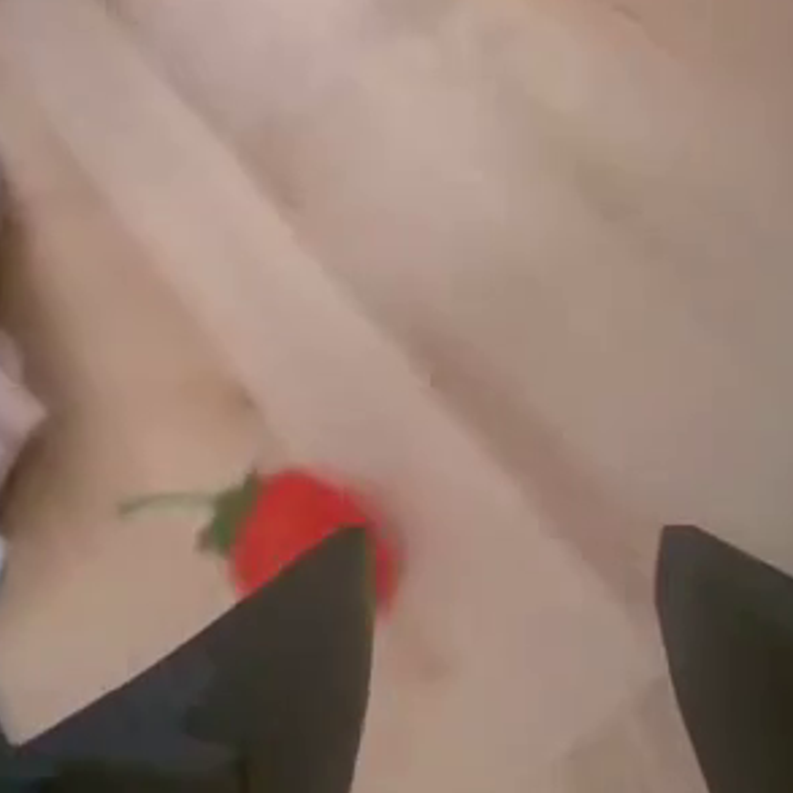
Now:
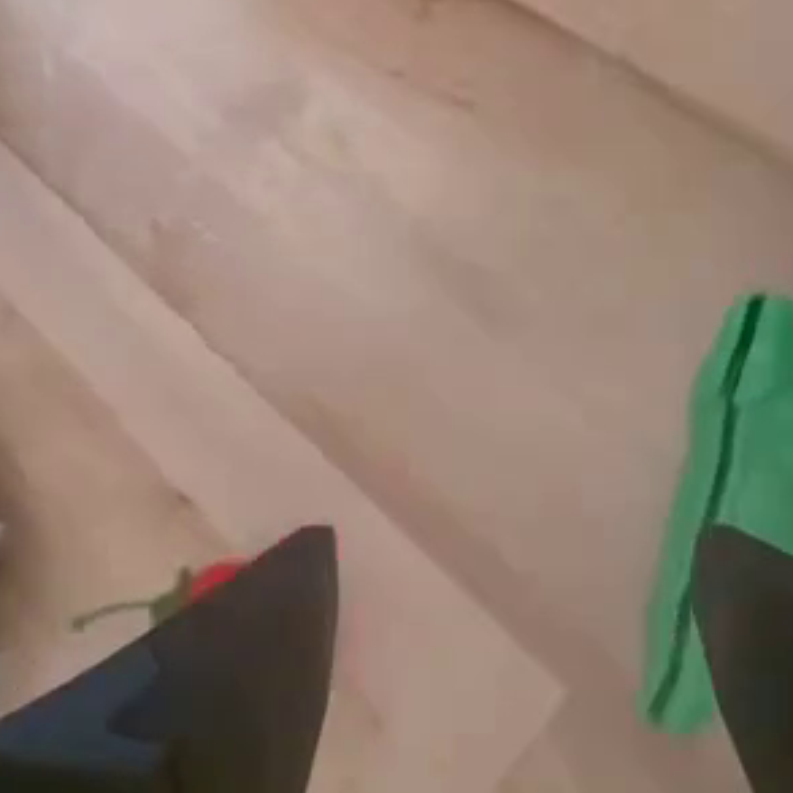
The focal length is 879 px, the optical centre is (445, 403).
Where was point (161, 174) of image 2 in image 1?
[284, 63]
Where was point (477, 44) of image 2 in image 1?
out of view
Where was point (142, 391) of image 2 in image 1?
[224, 285]
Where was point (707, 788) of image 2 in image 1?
out of view
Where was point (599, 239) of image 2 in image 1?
[776, 168]
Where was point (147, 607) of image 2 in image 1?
[191, 515]
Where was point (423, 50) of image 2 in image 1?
out of view
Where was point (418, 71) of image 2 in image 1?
out of view
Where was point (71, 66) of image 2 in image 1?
out of view
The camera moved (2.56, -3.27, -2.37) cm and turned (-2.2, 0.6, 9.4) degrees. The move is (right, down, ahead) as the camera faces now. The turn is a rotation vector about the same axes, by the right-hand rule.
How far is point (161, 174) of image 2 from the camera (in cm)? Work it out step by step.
Match in image 1: (284, 63)
Lens distortion: small
With the camera's turn undone = (284, 63) rotated by (2.2, -0.6, -9.4) degrees = (215, 55)
Shift in y = 55 - 174 = -119 px
Pixels from centre = 55 - 403 = -348 px
Depth = (focal length * move down - pixels from centre * move ahead) / shift = (879 * (-3.27) - (-348) * (-2.37)) / (-119) = (-2874.33 - 824.76) / (-119) = -3699.09 / (-119) = 31.1 cm
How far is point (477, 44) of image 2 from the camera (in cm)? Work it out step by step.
Match in image 1: out of view, so can't triangulate
Depth by eye ≈ 24.9 cm
